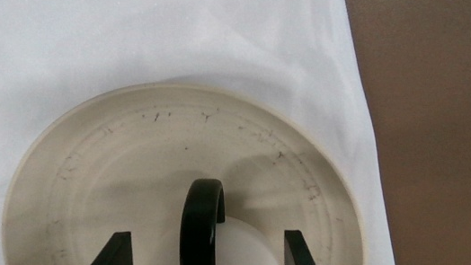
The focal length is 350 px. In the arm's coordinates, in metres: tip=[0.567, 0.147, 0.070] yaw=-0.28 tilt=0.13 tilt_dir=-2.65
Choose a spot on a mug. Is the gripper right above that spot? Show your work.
Mug: pixel (245, 260)
Where the gripper would land: (207, 243)
Error right in the picture ≈ 0.017 m
Error up in the picture ≈ -0.019 m
Picture right, in the arm's axes = (cos(yaw), sin(yaw)) = (cos(-0.28), sin(-0.28)) = (0.961, -0.276)
Picture up, in the arm's axes = (-sin(yaw), cos(yaw)) = (0.276, 0.961)
Move = error right * picture right + error up * picture up = 0.017 * (0.961, -0.276) + (-0.019) * (0.276, 0.961) = (0.011, -0.023) m
New position = tip + move = (0.567, 0.147) + (0.011, -0.023) = (0.578, 0.124) m
Length of the move = sqrt(0.011^2 + (-0.023)^2) = 0.025 m
Lined up (within 0.02 m)? 0.025 >= 0.02, so no
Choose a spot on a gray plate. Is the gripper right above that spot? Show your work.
Gray plate: pixel (120, 151)
Where the gripper would land: (207, 243)
Error right in the picture ≈ -0.064 m
Error up in the picture ≈ 0.026 m
Picture right, in the arm's axes = (cos(yaw), sin(yaw)) = (cos(-0.28), sin(-0.28)) = (0.961, -0.276)
Picture up, in the arm's axes = (-sin(yaw), cos(yaw)) = (0.276, 0.961)
Move = error right * picture right + error up * picture up = -0.064 * (0.961, -0.276) + 0.026 * (0.276, 0.961) = (-0.054, 0.043) m
New position = tip + move = (0.567, 0.147) + (-0.054, 0.043) = (0.513, 0.190) m
Length of the move = sqrt((-0.054)^2 + 0.043^2) = 0.069 m
Lined up (within 0.02 m)? 0.069 >= 0.02, so no
